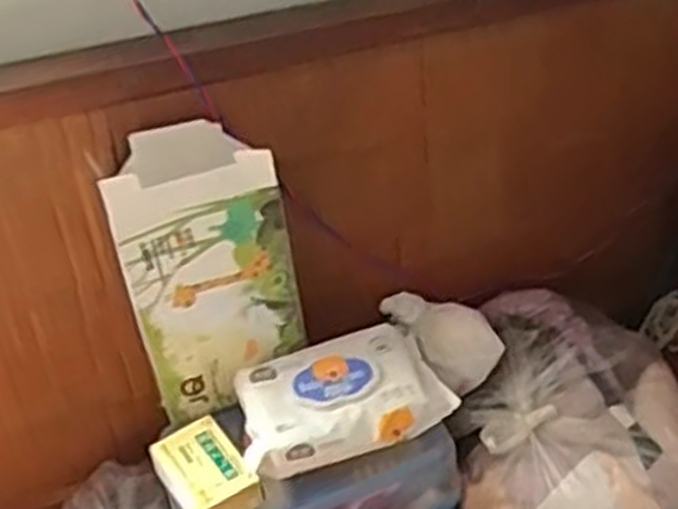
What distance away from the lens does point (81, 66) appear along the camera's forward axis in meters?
0.907

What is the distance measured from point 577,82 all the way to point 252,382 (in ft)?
1.636

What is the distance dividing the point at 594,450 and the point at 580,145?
0.358m

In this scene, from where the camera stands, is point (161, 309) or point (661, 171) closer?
point (161, 309)

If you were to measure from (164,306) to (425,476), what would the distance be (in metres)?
0.337

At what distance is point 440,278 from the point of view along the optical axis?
1150 millimetres

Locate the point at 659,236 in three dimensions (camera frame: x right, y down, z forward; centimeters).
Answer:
(43.0, -2.4, 121.4)

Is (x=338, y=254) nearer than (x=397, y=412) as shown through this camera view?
No

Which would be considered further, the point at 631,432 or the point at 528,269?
the point at 528,269

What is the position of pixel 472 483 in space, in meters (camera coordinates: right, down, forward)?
(0.151, 0.256, 1.041)

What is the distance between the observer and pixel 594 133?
1.086m

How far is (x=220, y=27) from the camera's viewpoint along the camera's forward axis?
0.981m

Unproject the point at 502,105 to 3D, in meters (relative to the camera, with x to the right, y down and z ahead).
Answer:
(0.186, -0.169, 1.038)

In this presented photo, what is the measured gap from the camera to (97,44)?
3.062 ft

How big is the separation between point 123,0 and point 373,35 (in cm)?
24.5

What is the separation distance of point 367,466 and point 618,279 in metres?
0.460

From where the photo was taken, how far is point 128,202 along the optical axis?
2.873ft

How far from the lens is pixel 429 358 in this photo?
3.476 feet

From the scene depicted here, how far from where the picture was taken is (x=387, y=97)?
3.275ft

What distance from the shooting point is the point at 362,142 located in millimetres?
1026

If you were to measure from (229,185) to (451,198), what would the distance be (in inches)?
12.08
